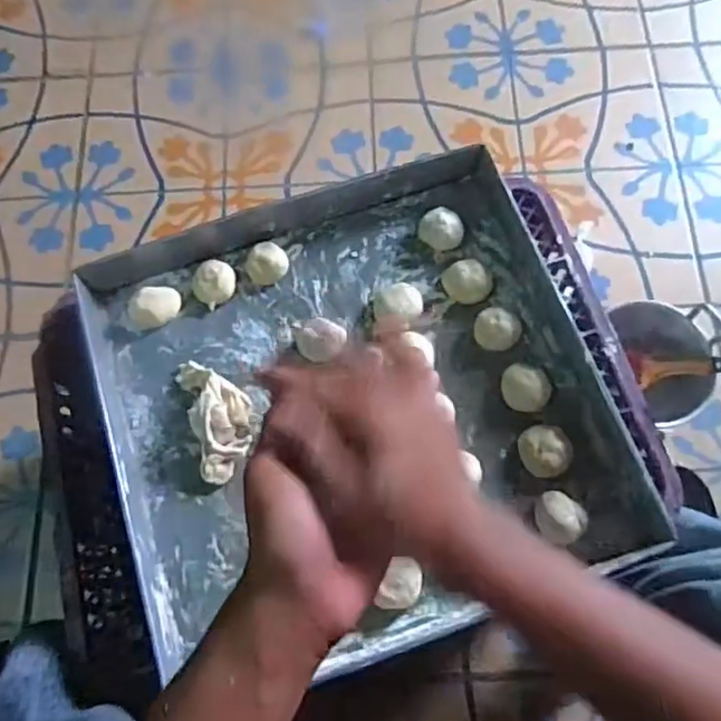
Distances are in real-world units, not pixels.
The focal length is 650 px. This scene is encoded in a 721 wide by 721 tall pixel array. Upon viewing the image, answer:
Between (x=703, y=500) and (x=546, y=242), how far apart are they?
426 mm

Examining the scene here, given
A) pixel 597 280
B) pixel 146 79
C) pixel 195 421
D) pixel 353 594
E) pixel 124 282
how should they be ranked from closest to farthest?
1. pixel 353 594
2. pixel 195 421
3. pixel 124 282
4. pixel 597 280
5. pixel 146 79

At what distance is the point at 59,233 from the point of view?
1.043 m

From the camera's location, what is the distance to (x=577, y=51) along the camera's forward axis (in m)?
1.158

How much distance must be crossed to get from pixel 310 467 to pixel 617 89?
107.0 centimetres

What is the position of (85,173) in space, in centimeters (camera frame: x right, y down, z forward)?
(-46.1, -31.3, 108.9)

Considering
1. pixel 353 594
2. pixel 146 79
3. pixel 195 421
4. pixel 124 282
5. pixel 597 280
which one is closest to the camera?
pixel 353 594

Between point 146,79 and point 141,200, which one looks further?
point 146,79

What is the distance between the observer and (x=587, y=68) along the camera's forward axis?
1.149m

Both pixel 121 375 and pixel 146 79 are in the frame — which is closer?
pixel 121 375

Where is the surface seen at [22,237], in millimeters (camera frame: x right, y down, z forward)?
(-539, -197, 1037)

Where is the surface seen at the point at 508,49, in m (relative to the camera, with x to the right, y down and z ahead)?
(0.263, -0.554, 1.158)

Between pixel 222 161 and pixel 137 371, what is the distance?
1.789 ft

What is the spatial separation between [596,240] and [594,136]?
0.692 feet

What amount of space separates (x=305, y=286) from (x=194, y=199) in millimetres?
450

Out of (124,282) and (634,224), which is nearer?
(124,282)

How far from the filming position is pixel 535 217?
0.731m

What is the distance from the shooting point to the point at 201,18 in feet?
3.966

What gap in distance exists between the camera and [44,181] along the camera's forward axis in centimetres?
108.0

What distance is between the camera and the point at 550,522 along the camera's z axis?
0.609m

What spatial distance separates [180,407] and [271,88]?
0.709m

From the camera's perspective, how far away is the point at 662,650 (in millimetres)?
338

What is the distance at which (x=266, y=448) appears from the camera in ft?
1.115
